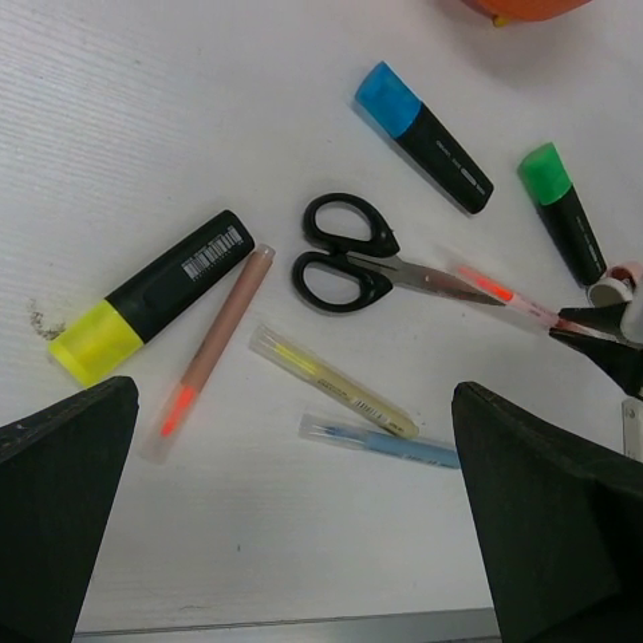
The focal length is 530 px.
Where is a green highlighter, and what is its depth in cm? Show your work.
Pixel: (549, 186)
Edges: (545, 225), (582, 207)
Size in the image = √((582 - 545)² + (225 - 207)²) = 41 px
True size ≈ 2.7 cm
Distance = focal length × true size / size in the image = 530 × 2.7 / 41 = 34.9 cm
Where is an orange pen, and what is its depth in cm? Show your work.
Pixel: (257, 264)
Edges: (150, 460), (267, 245)
Size in the image = √((267 - 150)² + (460 - 245)²) = 245 px
True size ≈ 12.1 cm
Distance = focal length × true size / size in the image = 530 × 12.1 / 245 = 26.2 cm
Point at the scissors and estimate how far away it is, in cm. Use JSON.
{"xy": [371, 261], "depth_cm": 29.7}
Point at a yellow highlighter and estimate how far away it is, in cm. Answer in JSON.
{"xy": [299, 362], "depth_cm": 27.9}
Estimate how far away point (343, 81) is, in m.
0.286
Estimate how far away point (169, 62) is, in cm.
24.6
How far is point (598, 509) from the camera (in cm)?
7.4
